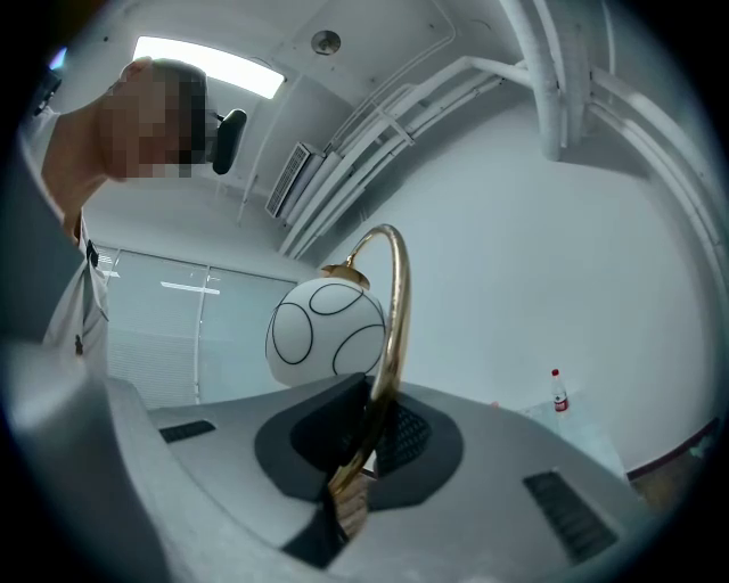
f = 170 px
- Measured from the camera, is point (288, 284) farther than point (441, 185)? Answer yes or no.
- Yes.
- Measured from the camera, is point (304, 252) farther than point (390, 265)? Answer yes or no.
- Yes.
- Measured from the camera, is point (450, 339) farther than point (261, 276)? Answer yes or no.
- No.
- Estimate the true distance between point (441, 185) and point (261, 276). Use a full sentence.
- Point (441, 185) and point (261, 276) sit about 2.27 m from each other.
